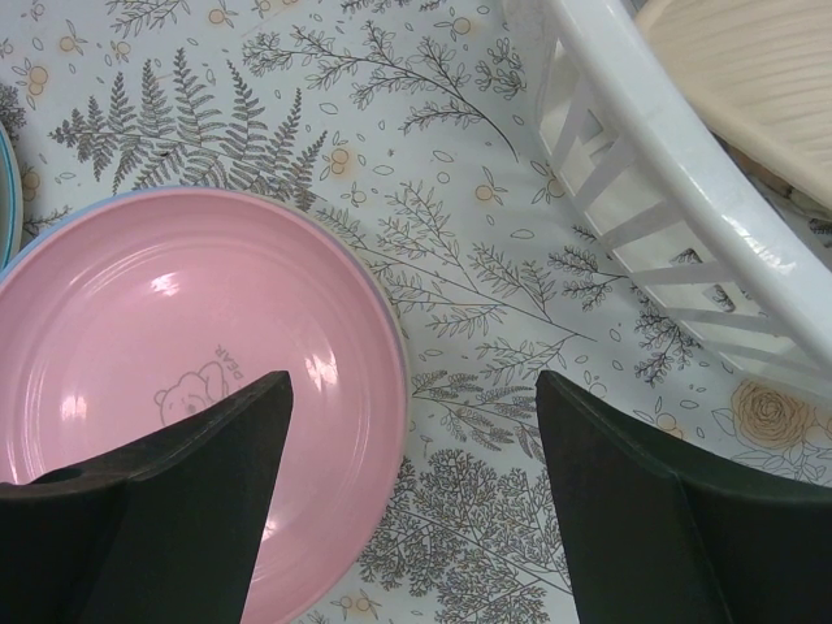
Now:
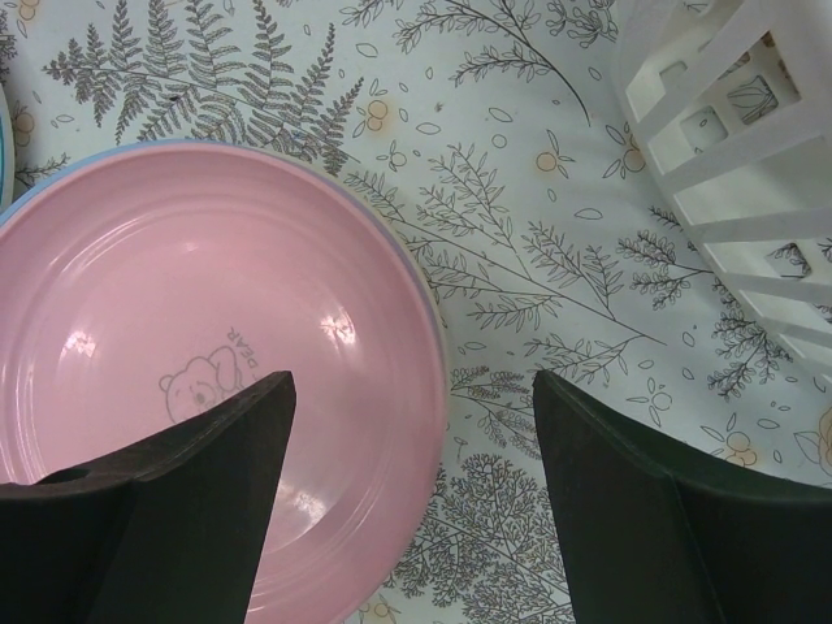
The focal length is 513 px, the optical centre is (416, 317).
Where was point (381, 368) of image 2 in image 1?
[350, 371]
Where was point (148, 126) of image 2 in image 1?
[142, 179]
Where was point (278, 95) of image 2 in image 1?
[255, 148]
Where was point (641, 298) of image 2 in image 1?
[572, 302]
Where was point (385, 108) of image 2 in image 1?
[346, 155]
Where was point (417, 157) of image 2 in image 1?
[375, 194]
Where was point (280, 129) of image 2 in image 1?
[257, 176]
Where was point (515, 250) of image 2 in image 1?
[462, 268]
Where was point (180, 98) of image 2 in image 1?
[169, 154]
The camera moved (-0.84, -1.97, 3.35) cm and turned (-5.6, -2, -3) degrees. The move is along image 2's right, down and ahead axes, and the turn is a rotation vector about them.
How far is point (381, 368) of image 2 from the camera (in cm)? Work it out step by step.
Same point in image 1: (350, 371)
Lens distortion: small
Without the rotation = (350, 371) rotated by (5.6, 2, 3) degrees = (367, 318)
Shift in y = 318 - 368 = -50 px
Pixels from centre = 318 - 317 = 1 px
Depth = (focal length * move down - pixels from centre * move ahead) / shift = (513 * (-1.97) - 1 * 3.35) / (-50) = (-1010.61 - 3.35) / (-50) = -1013.96 / (-50) = 20.3 cm
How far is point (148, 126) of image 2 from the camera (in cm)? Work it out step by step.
Same point in image 1: (142, 179)
Lens distortion: small
Without the rotation = (142, 179) rotated by (5.6, 2, 3) degrees = (165, 113)
Shift in x = 165 - 148 = 17 px
Pixels from centre = 165 - 416 = -251 px
Depth = (focal length * move right - pixels from centre * move ahead) / shift = (513 * (-0.84) - (-251) * 3.35) / 17 = (-430.92 - (-840.85)) / 17 = 409.93 / 17 = 24.1 cm
